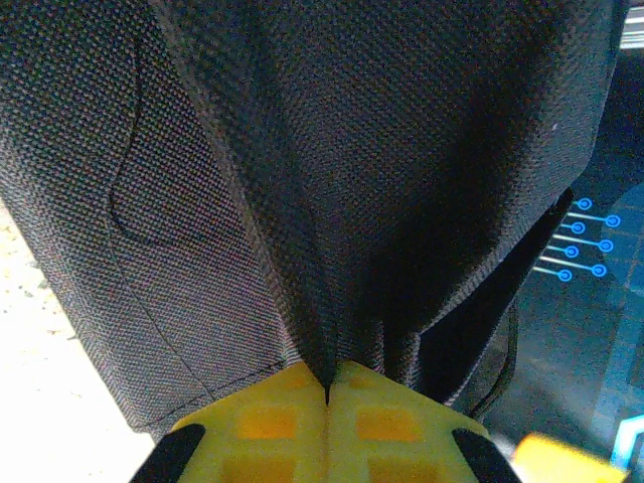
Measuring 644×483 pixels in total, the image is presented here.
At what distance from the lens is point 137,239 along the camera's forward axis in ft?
0.282

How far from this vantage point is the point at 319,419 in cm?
6.5

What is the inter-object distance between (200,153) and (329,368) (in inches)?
2.08

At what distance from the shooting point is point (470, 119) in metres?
0.080

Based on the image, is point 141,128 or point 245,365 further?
point 245,365

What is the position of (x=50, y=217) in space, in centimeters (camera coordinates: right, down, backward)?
(-5.5, -0.5, -7.8)

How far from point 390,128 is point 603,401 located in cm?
65.7

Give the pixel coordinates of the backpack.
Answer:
(332,181)

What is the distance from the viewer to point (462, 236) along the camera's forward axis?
3.52 inches

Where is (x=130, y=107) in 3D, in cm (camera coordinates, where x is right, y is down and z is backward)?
(-3.7, -2.6, -7.5)

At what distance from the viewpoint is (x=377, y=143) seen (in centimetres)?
8.2

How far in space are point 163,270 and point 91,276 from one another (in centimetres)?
1.5

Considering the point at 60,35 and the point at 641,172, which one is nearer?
the point at 60,35

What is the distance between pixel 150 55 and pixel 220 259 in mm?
45

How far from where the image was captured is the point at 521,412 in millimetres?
606

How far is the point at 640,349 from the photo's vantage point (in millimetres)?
530

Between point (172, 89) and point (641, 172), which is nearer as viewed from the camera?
point (172, 89)

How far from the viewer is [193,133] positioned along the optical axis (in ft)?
0.262
